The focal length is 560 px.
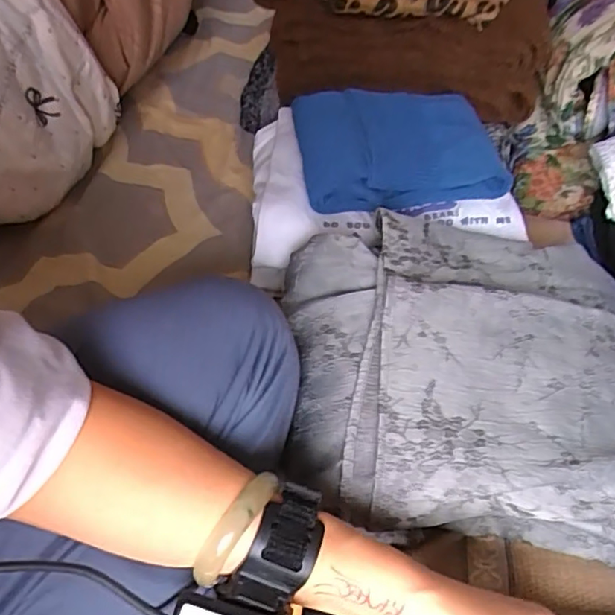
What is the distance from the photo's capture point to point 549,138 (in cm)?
65.6

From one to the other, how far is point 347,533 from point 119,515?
0.400 ft

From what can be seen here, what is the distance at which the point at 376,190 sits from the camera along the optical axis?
0.520 metres

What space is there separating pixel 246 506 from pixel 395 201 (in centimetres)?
33.8

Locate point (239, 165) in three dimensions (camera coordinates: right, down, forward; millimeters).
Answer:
(-86, -178, 707)

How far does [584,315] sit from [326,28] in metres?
0.394

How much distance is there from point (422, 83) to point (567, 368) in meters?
0.360

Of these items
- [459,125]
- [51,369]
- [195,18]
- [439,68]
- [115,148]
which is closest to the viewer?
[51,369]

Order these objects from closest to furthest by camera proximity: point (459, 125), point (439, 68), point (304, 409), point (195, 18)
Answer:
1. point (304, 409)
2. point (459, 125)
3. point (439, 68)
4. point (195, 18)

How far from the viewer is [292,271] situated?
470 millimetres

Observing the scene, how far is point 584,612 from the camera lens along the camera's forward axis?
15.39 inches

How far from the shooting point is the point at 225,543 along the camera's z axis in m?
0.294

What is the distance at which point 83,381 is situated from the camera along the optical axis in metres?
0.298

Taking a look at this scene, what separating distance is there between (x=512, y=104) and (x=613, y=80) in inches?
3.95

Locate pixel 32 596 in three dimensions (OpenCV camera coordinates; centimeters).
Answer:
(-15.8, 16.6, 32.3)

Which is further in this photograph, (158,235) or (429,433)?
(158,235)

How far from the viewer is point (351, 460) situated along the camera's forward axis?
370 millimetres

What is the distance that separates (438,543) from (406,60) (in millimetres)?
470

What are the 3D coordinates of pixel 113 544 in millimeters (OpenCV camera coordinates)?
(-104, 127, 301)

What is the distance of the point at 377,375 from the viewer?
1.291ft

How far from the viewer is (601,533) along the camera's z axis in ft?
1.294

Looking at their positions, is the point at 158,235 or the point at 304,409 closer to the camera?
the point at 304,409

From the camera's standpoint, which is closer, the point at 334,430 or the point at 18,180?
the point at 334,430
